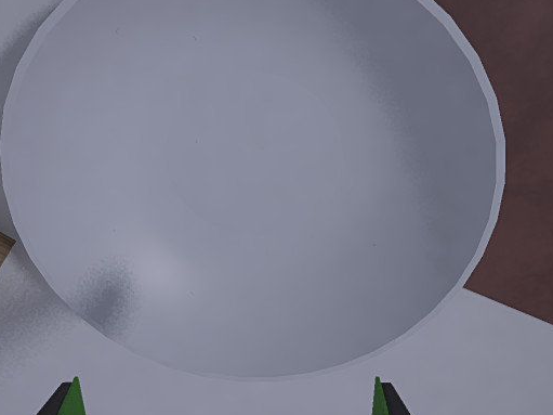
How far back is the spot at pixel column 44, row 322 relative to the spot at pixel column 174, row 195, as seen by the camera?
45 millimetres.
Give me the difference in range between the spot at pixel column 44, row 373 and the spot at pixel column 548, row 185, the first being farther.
62 millimetres.
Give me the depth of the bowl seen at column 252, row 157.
237 millimetres.
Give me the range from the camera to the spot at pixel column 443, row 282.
225 millimetres.
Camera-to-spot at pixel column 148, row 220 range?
248 millimetres.
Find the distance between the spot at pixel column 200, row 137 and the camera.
232 millimetres.
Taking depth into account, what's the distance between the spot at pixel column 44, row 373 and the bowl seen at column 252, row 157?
182 millimetres.
